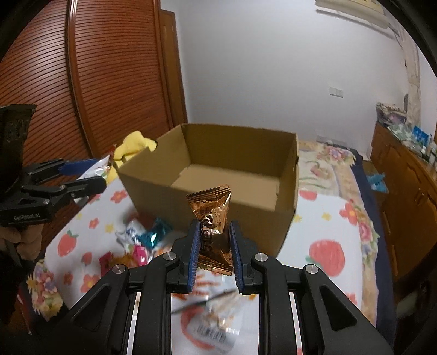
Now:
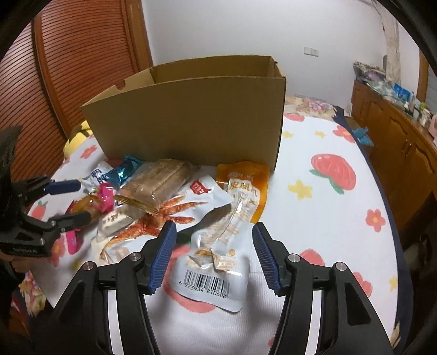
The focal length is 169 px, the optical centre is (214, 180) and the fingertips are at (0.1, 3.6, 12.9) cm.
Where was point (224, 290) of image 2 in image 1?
[222, 338]
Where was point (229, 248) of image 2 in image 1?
[230, 314]
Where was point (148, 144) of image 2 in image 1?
[177, 216]
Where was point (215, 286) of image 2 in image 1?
[216, 336]
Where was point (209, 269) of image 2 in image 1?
[214, 327]
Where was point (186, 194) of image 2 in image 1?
[206, 274]
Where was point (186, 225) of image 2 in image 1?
[203, 297]
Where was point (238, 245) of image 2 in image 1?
[236, 313]
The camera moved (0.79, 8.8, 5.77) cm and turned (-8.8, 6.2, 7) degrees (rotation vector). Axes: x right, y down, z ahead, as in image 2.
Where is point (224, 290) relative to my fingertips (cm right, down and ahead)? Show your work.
In image 1: (222, 338)
Lens distortion: too large to triangulate
Depth by eye ≈ 11.5 cm
Right of the camera ≈ 0.9 cm
Down from the camera ≈ 8.8 cm
From the fingertips = (right, down, depth) - fingertips = (0.9, 8.8, 11.5) - (0.1, 3.6, 12.9) = (0.8, 5.2, -1.4) cm
Is that point where the fingertips would close? no
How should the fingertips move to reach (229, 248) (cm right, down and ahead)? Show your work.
In image 1: (230, 314)
Lens distortion: too large to triangulate
Depth by eye ≈ 14.0 cm
Right of the camera ≈ 1.4 cm
Down from the camera ≈ 6.0 cm
From the fingertips = (right, down, depth) - fingertips = (1.4, 6.0, 14.0) - (0.1, 3.6, 12.9) = (1.3, 2.4, 1.1) cm
Is that point where the fingertips would close? no
